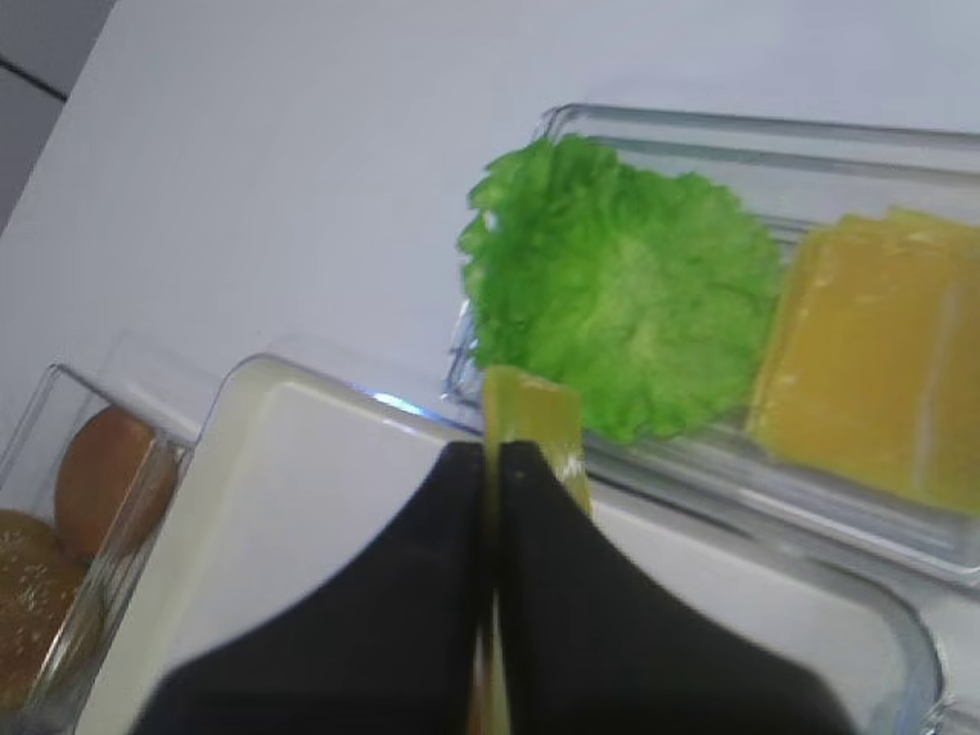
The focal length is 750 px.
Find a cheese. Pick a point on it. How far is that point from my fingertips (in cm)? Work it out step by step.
Where the fingertips would meet: at (491, 497), depth ≈ 12.2 cm
Cheese: at (865, 398), depth ≈ 24.5 cm
Ahead = object depth − fingertip depth = 24.5 − 12.2 = 12.3 cm
Right of the fingertips ≈ 12.1 cm
Down from the fingertips ≈ -0.7 cm
Distance = √(ahead² + right² + down²) = √(12.3² + 12.1² + (-0.7)²) = 17.3 cm
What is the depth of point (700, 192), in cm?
30.2
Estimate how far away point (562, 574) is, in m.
0.077
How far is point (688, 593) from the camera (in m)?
0.292
